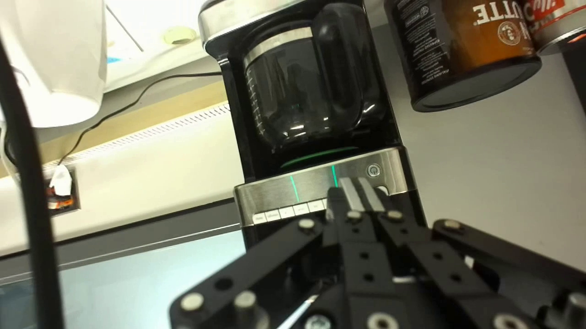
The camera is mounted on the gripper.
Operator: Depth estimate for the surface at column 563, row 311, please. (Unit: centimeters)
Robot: 9.3 cm
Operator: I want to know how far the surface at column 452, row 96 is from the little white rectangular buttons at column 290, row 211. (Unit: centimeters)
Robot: 28.7 cm
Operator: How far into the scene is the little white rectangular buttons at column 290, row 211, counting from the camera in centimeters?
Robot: 35.3 cm
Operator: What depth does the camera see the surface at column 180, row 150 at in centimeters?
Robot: 86.0 cm
